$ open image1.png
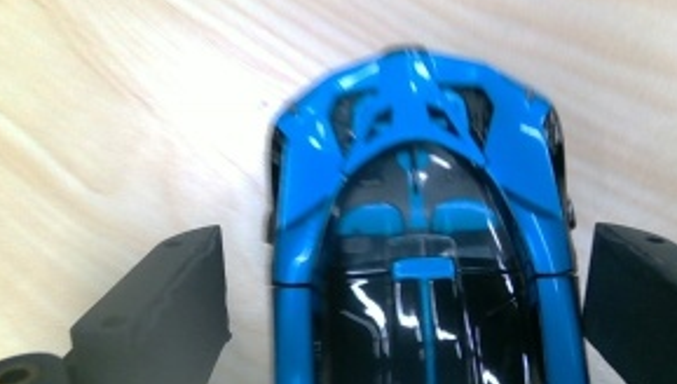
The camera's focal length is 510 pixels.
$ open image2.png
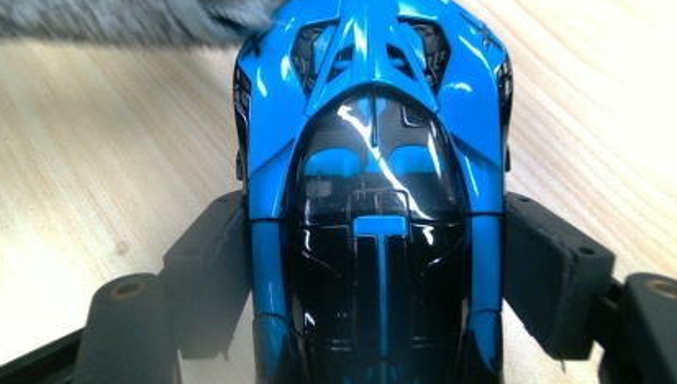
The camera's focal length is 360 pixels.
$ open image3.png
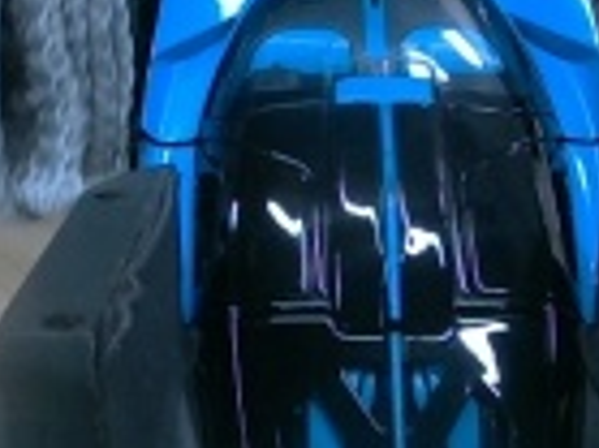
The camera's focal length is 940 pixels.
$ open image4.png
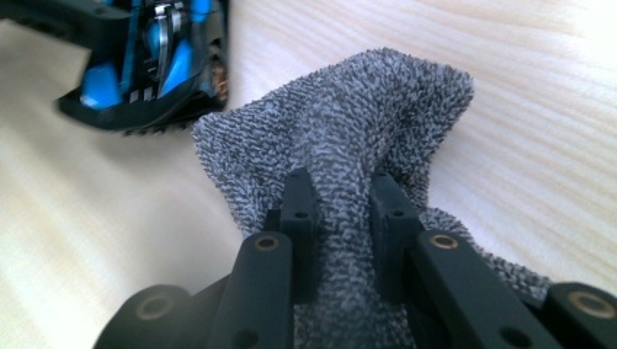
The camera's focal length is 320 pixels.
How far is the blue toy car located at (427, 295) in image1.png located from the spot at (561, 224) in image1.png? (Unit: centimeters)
roughly 2.3 cm
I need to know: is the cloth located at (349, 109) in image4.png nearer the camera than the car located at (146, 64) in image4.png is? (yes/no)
yes
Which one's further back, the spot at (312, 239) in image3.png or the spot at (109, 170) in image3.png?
the spot at (109, 170) in image3.png
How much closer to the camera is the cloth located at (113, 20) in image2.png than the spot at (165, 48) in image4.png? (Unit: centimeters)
5.9 cm
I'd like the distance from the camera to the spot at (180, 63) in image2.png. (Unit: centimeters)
roughly 17.6 cm
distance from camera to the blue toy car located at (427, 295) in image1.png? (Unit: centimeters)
roughly 6.8 cm
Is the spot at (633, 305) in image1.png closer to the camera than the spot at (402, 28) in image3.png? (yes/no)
yes
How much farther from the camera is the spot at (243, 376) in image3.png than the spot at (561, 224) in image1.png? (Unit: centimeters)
2.4 cm
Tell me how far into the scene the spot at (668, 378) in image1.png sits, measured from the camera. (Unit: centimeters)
roughly 6.6 cm
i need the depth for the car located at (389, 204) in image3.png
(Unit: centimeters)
roughly 10.2 cm
